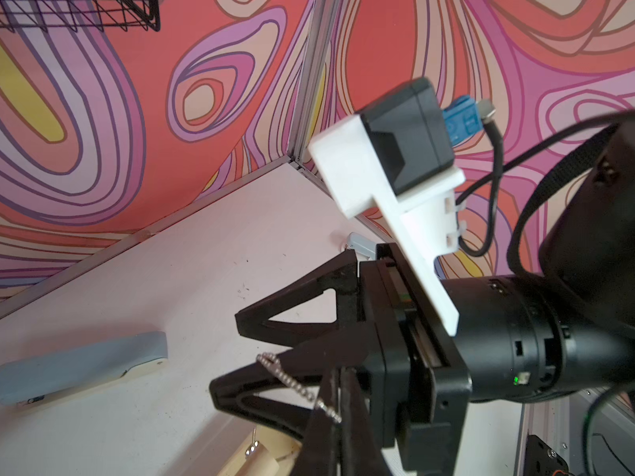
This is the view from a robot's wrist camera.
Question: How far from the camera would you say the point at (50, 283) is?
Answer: The camera is 43.2 centimeters from the point at (50, 283).

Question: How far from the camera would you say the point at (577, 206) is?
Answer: The camera is 10.8 centimeters from the point at (577, 206).

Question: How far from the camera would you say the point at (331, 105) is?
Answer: The camera is 62.9 centimeters from the point at (331, 105).

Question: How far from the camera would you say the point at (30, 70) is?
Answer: The camera is 29.6 centimeters from the point at (30, 70).

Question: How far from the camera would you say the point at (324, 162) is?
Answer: The camera is 9.5 centimeters from the point at (324, 162).

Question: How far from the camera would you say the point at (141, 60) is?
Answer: The camera is 36.4 centimeters from the point at (141, 60).

